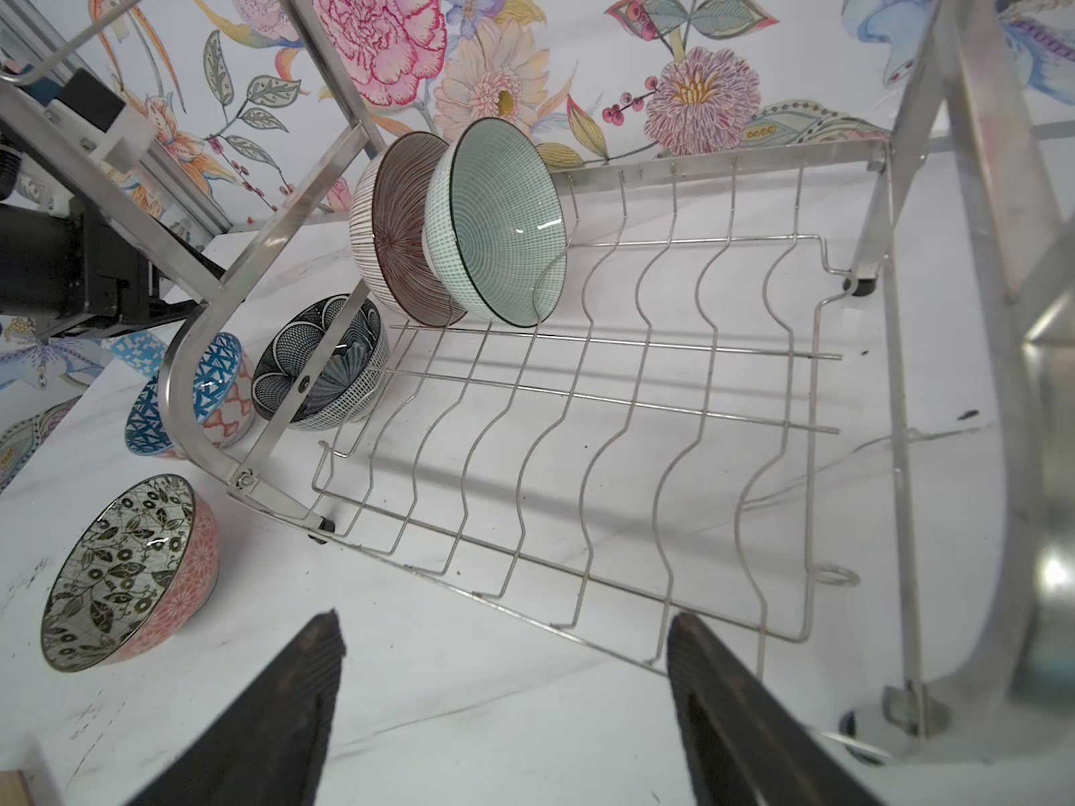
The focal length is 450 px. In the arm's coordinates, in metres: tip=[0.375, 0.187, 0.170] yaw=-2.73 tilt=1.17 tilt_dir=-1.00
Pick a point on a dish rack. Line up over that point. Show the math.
Dish rack: pixel (495, 376)
Going straight down, the gripper lands at: (609, 709)
Gap right in the image: about -0.055 m
Gap up in the image: about 0.200 m
Image right, in the arm's axes = (cos(yaw), sin(yaw)) = (cos(-2.73), sin(-2.73)) = (-0.916, -0.400)
Image up, in the arm's axes = (-sin(yaw), cos(yaw)) = (0.400, -0.916)
Move = gap right * image right + gap up * image up = -0.055 * (-0.916, -0.400) + 0.200 * (0.400, -0.916) = (0.130, -0.161) m
New position = tip + move = (0.375, 0.187) + (0.130, -0.161) = (0.505, 0.026) m
Length of the move = sqrt(0.130^2 + (-0.161)^2) = 0.207 m
Lined up before the move (within 0.02 m)? 0.207 >= 0.02, so no
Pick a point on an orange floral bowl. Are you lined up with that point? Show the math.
Orange floral bowl: pixel (136, 575)
Going straight down, the gripper lands at: (609, 709)
Gap right in the image: about -0.338 m
Gap up in the image: about 0.088 m
Image right, in the arm's axes = (cos(yaw), sin(yaw)) = (cos(-2.73), sin(-2.73)) = (-0.916, -0.400)
Image up, in the arm's axes = (-sin(yaw), cos(yaw)) = (0.400, -0.916)
Move = gap right * image right + gap up * image up = -0.338 * (-0.916, -0.400) + 0.088 * (0.400, -0.916) = (0.345, 0.055) m
New position = tip + move = (0.375, 0.187) + (0.345, 0.055) = (0.720, 0.242) m
Length of the move = sqrt(0.345^2 + 0.055^2) = 0.349 m
Lined up (within 0.02 m)? 0.349 >= 0.02, so no
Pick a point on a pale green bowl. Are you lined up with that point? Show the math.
Pale green bowl: pixel (495, 219)
Going straight down, the gripper lands at: (609, 709)
Gap right in the image: about -0.022 m
Gap up in the image: about 0.252 m
Image right, in the arm's axes = (cos(yaw), sin(yaw)) = (cos(-2.73), sin(-2.73)) = (-0.916, -0.400)
Image up, in the arm's axes = (-sin(yaw), cos(yaw)) = (0.400, -0.916)
Move = gap right * image right + gap up * image up = -0.022 * (-0.916, -0.400) + 0.252 * (0.400, -0.916) = (0.121, -0.222) m
New position = tip + move = (0.375, 0.187) + (0.121, -0.222) = (0.496, -0.035) m
Length of the move = sqrt(0.121^2 + (-0.222)^2) = 0.253 m
Lined up (within 0.02 m)? 0.253 >= 0.02, so no
